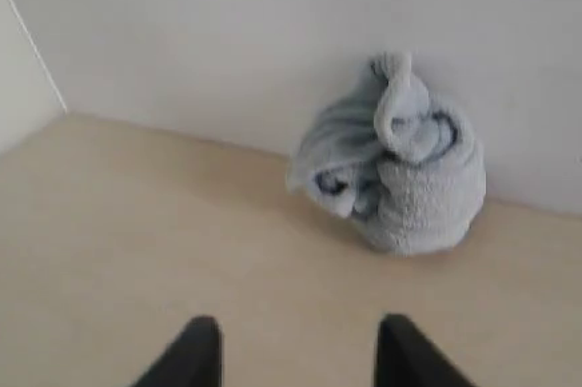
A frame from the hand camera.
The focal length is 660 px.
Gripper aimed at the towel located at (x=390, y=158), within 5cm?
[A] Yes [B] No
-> B
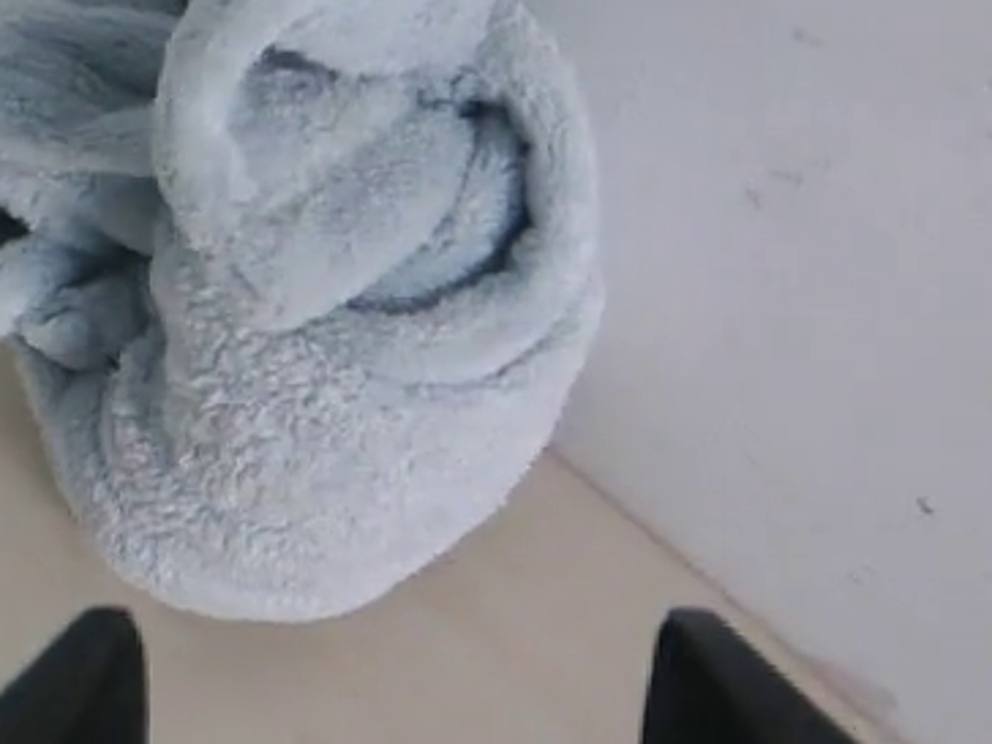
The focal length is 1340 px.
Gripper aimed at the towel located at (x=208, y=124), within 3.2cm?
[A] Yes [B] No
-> B
